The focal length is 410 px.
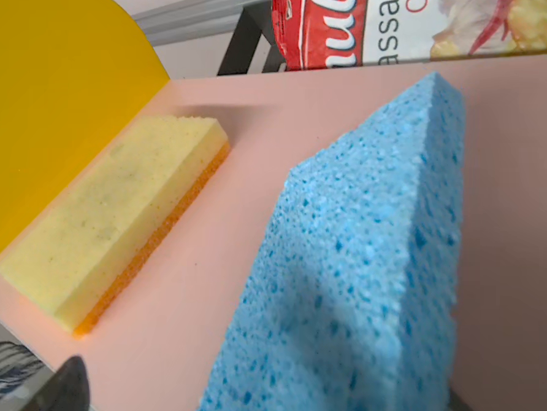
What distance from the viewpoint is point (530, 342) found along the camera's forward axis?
12.2 centimetres

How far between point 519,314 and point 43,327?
0.189m

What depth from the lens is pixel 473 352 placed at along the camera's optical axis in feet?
0.411

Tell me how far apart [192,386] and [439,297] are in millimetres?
92

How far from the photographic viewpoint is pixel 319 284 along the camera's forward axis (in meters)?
0.109

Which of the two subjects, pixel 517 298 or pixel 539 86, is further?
pixel 539 86

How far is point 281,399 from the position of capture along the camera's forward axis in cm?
9.6

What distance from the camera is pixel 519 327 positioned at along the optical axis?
0.125 meters

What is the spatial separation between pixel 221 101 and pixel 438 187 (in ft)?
0.637

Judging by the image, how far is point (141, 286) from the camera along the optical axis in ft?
0.615

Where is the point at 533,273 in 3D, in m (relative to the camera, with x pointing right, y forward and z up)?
(0.075, 0.132, -0.017)

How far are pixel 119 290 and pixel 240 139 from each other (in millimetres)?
99

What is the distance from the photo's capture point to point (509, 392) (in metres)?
0.117

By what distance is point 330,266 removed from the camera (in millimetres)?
110

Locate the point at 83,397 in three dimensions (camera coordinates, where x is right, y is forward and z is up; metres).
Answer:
(-0.043, 0.097, -0.039)

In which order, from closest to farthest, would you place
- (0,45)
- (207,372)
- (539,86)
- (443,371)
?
(443,371)
(207,372)
(539,86)
(0,45)

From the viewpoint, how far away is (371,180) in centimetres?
11.9

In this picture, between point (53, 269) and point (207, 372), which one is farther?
point (53, 269)

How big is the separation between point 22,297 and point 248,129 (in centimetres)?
14.6

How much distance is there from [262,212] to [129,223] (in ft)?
0.198

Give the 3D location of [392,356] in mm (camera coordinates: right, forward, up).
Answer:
(21, 82, -25)

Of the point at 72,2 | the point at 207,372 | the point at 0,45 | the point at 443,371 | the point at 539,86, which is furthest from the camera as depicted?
the point at 72,2

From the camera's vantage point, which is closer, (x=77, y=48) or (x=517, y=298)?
(x=517, y=298)
